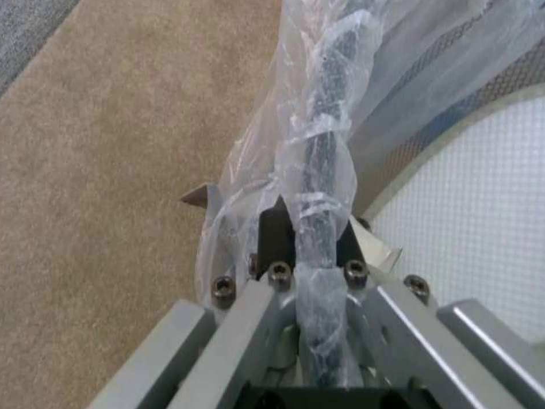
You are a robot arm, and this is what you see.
How far back from the lens is the spot at (63, 377)? Round it. That's 11 inches.
Find the distance between the spot at (125, 33) and the camera. Round it. About 19 inches.
what is distance of the spot at (60, 29) to the camera
Round it. Looks like 18 inches.
How far away from the viewer does the spot at (149, 104) sit? Round it. It's 17 inches away.
Pick the farther one: the spot at (241, 119) or the spot at (50, 222). The spot at (241, 119) is more distant.
Compute the depth of the spot at (90, 156) in camera coordinates. Round it. 15 inches, roughly.
